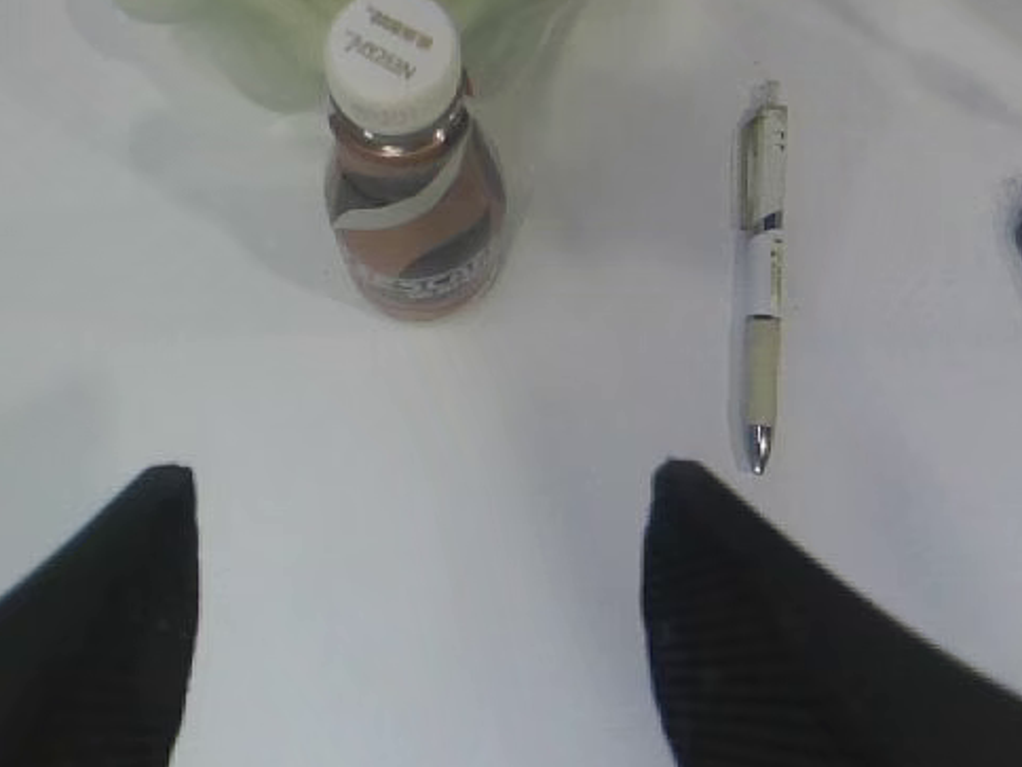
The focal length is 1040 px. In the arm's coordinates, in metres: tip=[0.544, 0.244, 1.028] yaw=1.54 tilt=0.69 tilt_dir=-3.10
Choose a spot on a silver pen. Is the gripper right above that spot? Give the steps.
Silver pen: at (767, 129)
Where the gripper would land: (449, 582)
Error right in the image ≈ 0.121 m
Error up in the image ≈ 0.166 m
Image right, in the arm's axes = (cos(yaw), sin(yaw)) = (cos(1.54), sin(1.54)) = (0.031, 1.000)
Image up, in the arm's axes = (-sin(yaw), cos(yaw)) = (-1.000, 0.031)
Move = error right × image right + error up × image up = 0.121 × (0.031, 1.000) + 0.166 × (-1.000, 0.031) = (-0.162, 0.126) m
Goal = tip + move = (0.544, 0.244) + (-0.162, 0.126) = (0.382, 0.370) m
Length of the move = √((-0.162)² + 0.126²) = 0.205 m
Lined up (within 0.02 m)? 0.205 ≥ 0.02, so no
